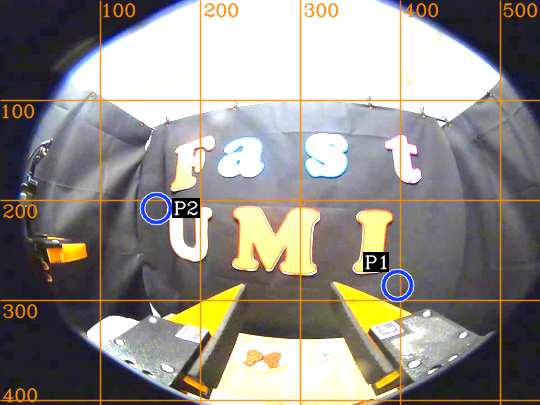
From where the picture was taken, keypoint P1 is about 56.6 centimetres away.
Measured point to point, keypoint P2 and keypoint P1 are 139.1 centimetres apart.
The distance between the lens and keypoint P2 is 97.9 centimetres.
